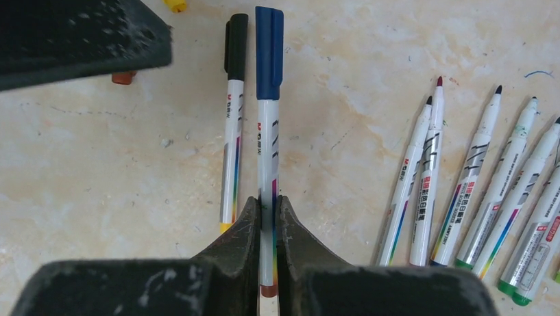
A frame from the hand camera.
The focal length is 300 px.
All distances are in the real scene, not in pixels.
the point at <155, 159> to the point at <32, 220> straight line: 9.2cm
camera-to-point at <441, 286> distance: 3.3cm
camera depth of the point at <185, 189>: 19.8cm
